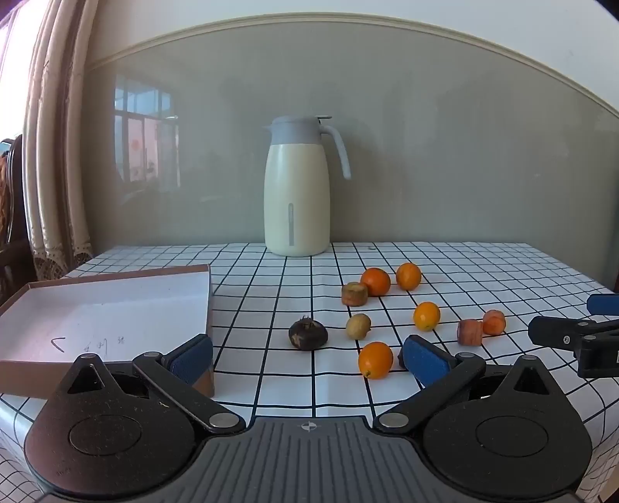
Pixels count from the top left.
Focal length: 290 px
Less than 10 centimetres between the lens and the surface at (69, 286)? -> No
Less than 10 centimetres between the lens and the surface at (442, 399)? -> Yes
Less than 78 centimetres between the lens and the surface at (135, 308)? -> Yes
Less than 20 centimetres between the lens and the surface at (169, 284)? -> No
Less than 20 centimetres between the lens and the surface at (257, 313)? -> No
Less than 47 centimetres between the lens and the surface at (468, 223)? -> No
